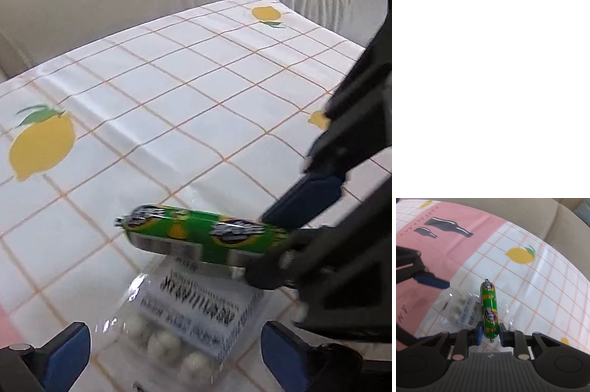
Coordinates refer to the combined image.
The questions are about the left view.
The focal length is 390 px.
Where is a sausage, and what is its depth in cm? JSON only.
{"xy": [205, 235], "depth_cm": 16.7}
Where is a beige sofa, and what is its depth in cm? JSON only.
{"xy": [17, 3], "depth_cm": 42.5}
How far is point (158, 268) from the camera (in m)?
0.19
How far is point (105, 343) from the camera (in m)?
0.19
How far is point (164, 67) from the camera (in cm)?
33.4
